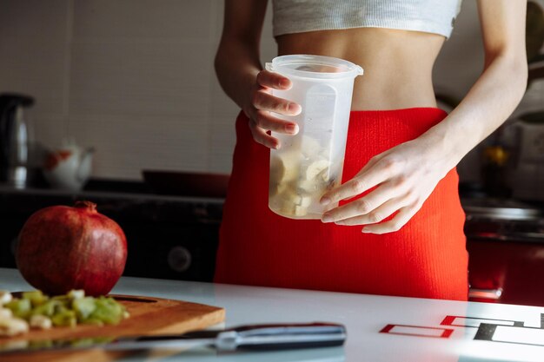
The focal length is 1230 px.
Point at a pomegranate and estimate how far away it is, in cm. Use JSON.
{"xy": [71, 250], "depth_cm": 115.7}
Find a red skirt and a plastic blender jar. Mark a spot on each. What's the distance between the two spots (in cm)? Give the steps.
Red skirt: pixel (343, 245), depth ≈ 154.5 cm
Plastic blender jar: pixel (315, 133), depth ≈ 128.4 cm
Difference in the image plane ≈ 13.8 cm
Depth difference = 154.5 - 128.4 = 26.1 cm
Distance = √(difference in the image plane² + depth difference²) = √(13.8² + 26.1²) = 29.5 cm
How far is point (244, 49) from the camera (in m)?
1.735
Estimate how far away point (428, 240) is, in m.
1.567
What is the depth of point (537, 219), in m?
2.116
